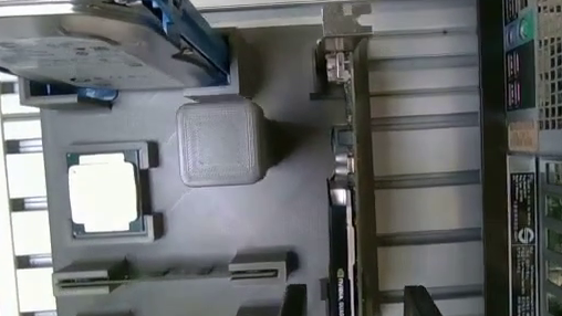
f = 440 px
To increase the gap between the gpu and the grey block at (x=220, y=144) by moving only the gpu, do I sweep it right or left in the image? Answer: right
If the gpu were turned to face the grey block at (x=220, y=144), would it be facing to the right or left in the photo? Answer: left
